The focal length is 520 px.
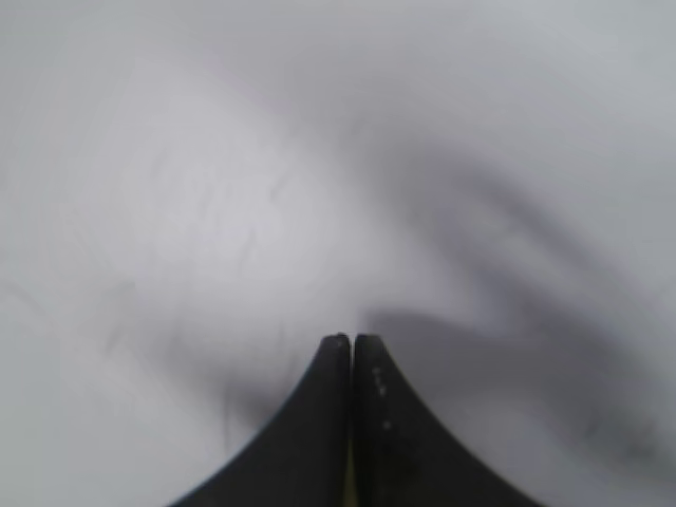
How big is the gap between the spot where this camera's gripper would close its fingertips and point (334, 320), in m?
0.02

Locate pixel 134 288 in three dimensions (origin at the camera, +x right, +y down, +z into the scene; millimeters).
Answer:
(-57, 15, 146)

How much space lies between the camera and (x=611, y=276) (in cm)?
13.3

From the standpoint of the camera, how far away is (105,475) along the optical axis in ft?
0.49

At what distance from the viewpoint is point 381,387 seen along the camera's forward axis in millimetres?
93

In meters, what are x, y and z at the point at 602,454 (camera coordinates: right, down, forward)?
(0.069, 0.057, 0.136)

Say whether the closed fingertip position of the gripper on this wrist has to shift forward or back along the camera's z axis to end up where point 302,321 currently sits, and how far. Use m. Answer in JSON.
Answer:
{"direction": "forward", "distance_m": 0.022}

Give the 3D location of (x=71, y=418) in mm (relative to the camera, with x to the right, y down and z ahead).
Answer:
(-76, 53, 150)

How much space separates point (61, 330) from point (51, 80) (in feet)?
0.23

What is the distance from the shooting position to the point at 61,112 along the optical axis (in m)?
0.14

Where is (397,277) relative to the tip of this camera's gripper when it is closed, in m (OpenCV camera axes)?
(0.013, -0.024, 0.018)

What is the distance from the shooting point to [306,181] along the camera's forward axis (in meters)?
0.14

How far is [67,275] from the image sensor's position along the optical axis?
5.80 inches

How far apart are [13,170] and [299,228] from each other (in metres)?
0.08

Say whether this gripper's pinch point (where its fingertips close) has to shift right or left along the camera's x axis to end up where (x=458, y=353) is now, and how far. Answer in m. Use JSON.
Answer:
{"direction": "right", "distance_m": 0.029}

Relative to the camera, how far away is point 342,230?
5.46 inches

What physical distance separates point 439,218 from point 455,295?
0.068ft

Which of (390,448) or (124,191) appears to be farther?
(124,191)

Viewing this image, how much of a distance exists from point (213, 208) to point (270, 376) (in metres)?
0.05

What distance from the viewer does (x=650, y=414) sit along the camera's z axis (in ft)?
0.44

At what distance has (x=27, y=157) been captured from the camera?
14.6 cm

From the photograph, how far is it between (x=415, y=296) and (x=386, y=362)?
0.04 metres

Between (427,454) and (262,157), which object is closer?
(427,454)

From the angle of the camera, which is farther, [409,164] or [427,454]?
[409,164]

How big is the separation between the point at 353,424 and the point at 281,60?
0.09 m
